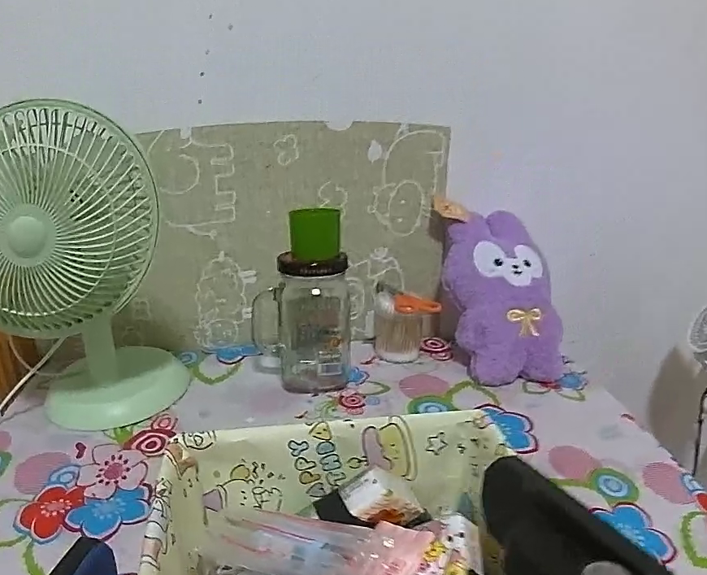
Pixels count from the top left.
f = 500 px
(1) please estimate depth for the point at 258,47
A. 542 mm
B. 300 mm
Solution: A
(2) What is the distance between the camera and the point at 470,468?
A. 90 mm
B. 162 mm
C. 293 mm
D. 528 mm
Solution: C
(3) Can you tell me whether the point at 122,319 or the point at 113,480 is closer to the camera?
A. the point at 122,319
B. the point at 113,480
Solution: B
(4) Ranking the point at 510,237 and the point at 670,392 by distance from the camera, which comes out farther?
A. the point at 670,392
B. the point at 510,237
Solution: A
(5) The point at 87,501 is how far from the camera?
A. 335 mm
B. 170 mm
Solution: A
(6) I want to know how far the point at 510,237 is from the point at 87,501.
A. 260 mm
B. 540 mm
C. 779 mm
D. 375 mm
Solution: B
